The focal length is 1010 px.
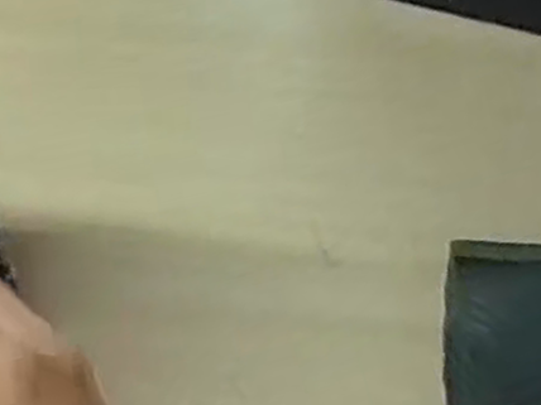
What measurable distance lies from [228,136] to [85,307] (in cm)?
11.7

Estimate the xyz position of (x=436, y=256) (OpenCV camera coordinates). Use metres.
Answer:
(0.080, 0.026, 0.487)

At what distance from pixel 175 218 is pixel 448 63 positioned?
0.186 m

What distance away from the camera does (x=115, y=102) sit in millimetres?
570

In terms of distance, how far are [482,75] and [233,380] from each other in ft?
0.748

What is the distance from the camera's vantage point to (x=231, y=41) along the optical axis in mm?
601

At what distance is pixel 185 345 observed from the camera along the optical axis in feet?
1.617

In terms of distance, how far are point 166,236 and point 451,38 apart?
208mm

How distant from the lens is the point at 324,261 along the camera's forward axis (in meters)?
0.503

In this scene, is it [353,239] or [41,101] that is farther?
[41,101]

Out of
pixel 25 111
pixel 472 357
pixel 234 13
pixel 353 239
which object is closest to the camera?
pixel 472 357

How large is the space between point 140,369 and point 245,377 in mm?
51

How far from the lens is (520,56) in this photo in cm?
56.8

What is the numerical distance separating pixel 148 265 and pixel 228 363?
67 mm

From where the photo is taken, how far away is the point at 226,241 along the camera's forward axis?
517mm

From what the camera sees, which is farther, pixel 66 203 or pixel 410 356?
pixel 66 203

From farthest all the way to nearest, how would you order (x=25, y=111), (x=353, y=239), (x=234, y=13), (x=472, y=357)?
(x=234, y=13)
(x=25, y=111)
(x=353, y=239)
(x=472, y=357)

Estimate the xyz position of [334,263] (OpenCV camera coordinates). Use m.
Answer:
(0.031, 0.030, 0.501)

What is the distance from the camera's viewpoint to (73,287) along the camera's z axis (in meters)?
0.507

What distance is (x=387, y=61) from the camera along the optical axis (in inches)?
23.13

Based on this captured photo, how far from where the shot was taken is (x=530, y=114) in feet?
1.821

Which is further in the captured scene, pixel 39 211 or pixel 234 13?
pixel 234 13

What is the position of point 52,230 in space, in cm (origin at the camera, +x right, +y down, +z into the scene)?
(-11.0, 1.4, 52.3)
